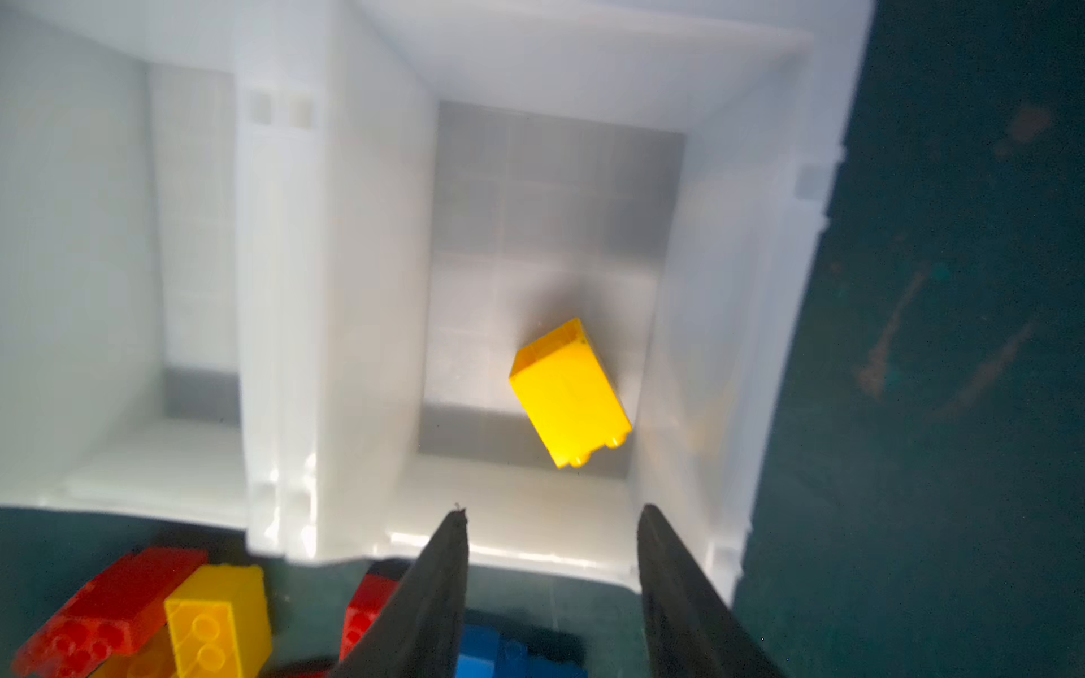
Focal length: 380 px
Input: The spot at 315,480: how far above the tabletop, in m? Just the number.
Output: 0.078
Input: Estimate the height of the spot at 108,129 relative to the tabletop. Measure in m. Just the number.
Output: 0.019
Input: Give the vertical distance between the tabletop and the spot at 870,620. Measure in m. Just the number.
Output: 0.000
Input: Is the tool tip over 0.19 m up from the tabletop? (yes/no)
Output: No.
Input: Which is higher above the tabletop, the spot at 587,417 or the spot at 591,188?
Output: spot at 587,417
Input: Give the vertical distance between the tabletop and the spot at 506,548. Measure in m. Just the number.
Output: 0.046
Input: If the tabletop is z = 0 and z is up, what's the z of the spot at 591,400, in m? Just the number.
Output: 0.034
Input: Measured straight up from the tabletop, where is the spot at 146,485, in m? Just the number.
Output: 0.043
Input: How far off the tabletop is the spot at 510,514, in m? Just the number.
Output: 0.035
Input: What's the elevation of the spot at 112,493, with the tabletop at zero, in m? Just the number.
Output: 0.045
